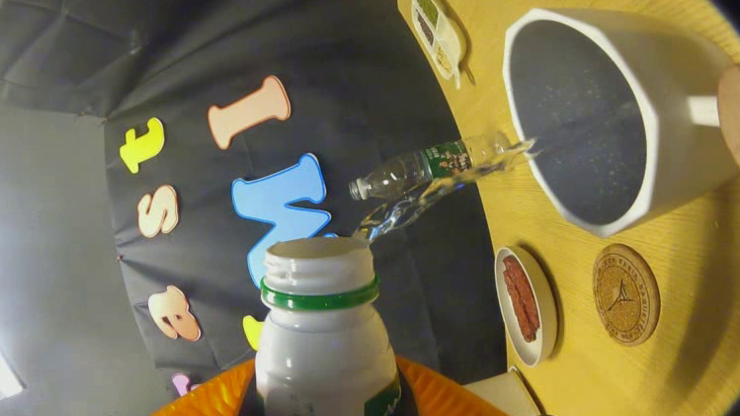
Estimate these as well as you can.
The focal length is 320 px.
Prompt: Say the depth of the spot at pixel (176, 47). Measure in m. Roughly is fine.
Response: Close to 0.75 meters.

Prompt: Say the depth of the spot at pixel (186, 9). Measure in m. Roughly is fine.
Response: Close to 0.61 meters.

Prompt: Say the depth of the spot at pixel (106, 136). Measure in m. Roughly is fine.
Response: Close to 1.03 meters.

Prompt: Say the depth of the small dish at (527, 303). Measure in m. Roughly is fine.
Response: Close to 0.39 meters.

